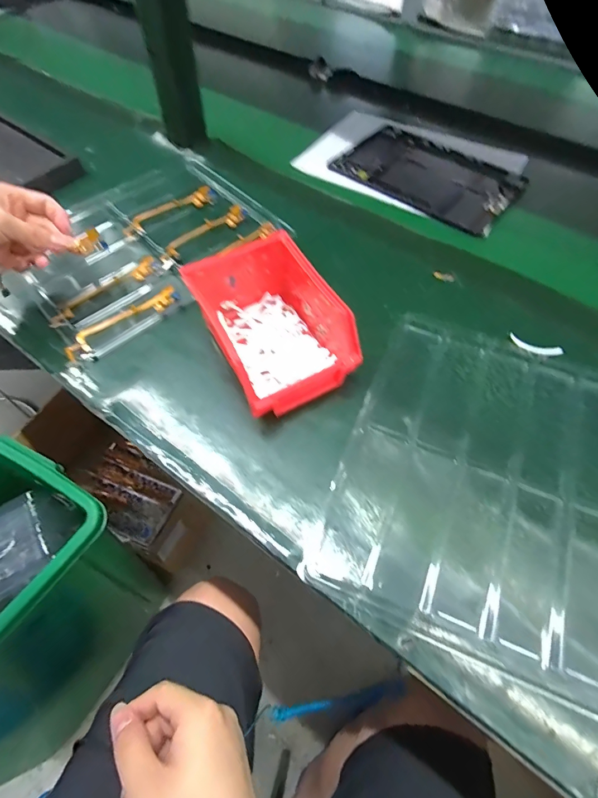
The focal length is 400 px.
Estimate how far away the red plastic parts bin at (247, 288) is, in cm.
36.3
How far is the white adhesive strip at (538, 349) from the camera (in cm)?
39.0
